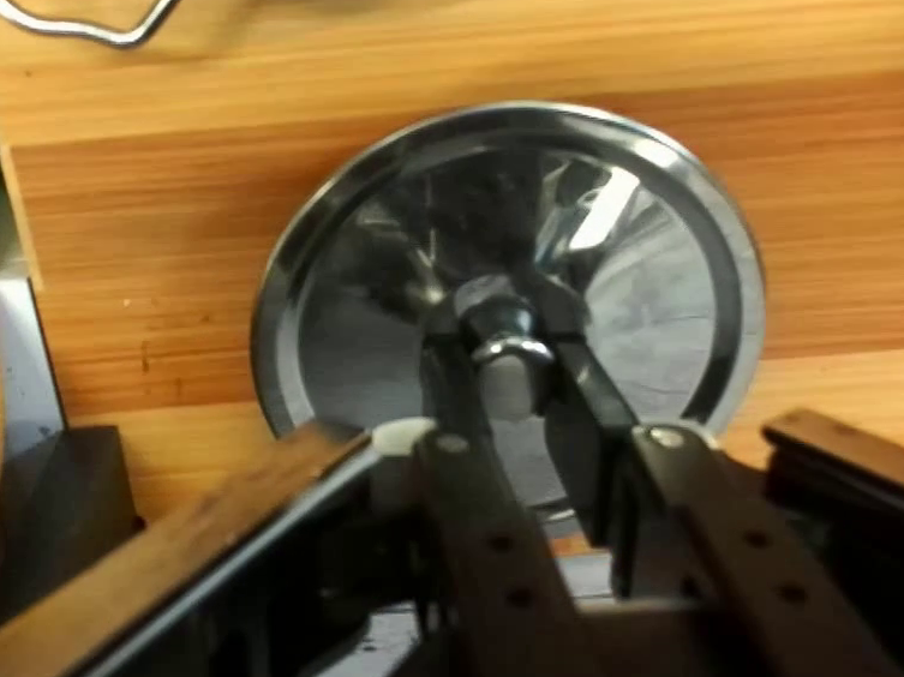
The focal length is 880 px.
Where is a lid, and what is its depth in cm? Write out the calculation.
Pixel: (544, 187)
Opposite edges: (267, 269), (759, 265)
Size in the image = sqrt((759 - 267)^2 + (269 - 265)^2) = 492 px
Actual size: about 9.7 cm
Depth = focal length * actual size / size in the image = 880 * 9.7 / 492 = 17.3 cm
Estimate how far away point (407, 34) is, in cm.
16.9
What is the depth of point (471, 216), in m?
0.169
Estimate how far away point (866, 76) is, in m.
0.172
